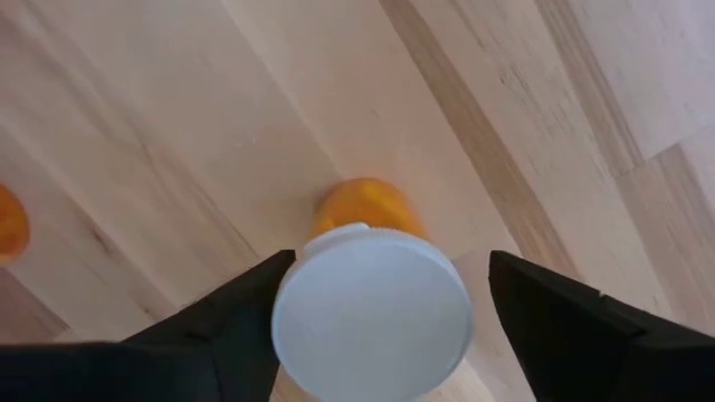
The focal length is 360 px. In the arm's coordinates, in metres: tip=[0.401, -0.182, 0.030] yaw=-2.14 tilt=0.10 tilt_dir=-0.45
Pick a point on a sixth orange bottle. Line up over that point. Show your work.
Sixth orange bottle: at (369, 307)
Spot straight below the gripper: (399, 262)
Gap right in the image: about -0.009 m
Gap up in the image: about 0.005 m, ignoring height (the point only appears below the landing spot because of the viewpoint)
Image right, in the arm's axes = (cos(yaw), sin(yaw)) = (cos(-2.14), sin(-2.14)) = (-0.539, -0.842)
Image up, in the arm's axes = (-sin(yaw), cos(yaw)) = (0.842, -0.539)
Move = gap right * image right + gap up * image up = -0.009 * (-0.539, -0.842) + 0.005 * (0.842, -0.539) = (0.009, 0.005) m
Goal = tip + move = (0.401, -0.182) + (0.009, 0.005) = (0.410, -0.177) m
Distance to move = sqrt(0.009^2 + 0.005^2) = 0.010 m
Lined up to begin with (within 0.02 m)? 0.010 < 0.02, so yes
